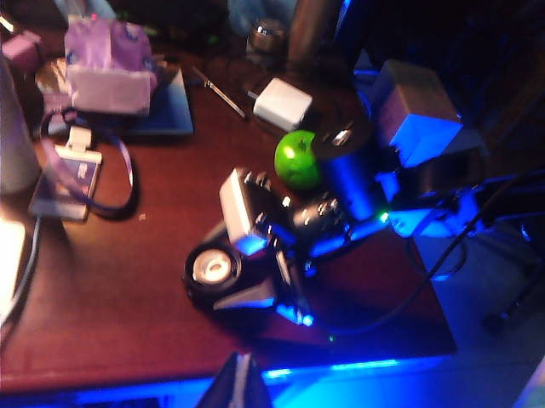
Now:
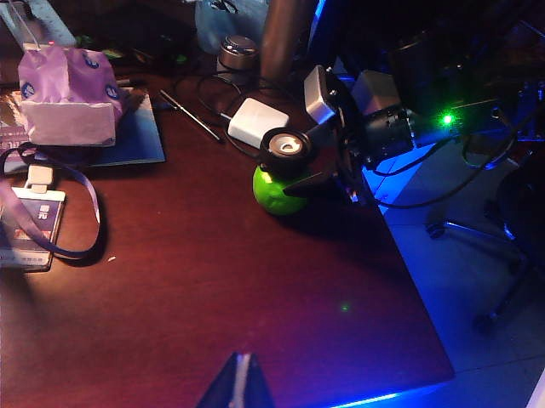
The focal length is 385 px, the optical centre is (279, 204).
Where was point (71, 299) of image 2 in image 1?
[104, 250]
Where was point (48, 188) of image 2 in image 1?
[86, 149]
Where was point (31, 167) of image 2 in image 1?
[72, 129]
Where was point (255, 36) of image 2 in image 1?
[285, 20]
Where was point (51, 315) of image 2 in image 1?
[86, 262]
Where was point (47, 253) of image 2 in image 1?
[84, 207]
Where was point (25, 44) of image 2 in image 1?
[70, 16]
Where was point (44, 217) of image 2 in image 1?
[82, 175]
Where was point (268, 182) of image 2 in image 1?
[290, 157]
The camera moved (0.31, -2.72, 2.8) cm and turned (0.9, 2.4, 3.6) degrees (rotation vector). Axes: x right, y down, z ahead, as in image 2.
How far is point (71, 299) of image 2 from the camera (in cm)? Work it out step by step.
In image 1: (104, 250)
Lens distortion: small
Without the rotation = (104, 250) rotated by (-0.9, -2.4, -3.6) degrees = (87, 269)
Shift in y = 269 - 299 = -30 px
Pixels from centre = 269 - 204 = 65 px
Depth = (focal length * move down - pixels from centre * move ahead) / shift = (385 * (-2.72) - 65 * 2.8) / (-30) = (-1047.2 - 182) / (-30) = -1229.2 / (-30) = 41.0 cm
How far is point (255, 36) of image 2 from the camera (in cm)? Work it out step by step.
In image 1: (285, 20)
Lens distortion: small
Without the rotation = (285, 20) rotated by (-0.9, -2.4, -3.6) degrees = (258, 28)
Shift in y = 28 - 36 = -8 px, too small to triangulate
Depth by eye: about 73.4 cm
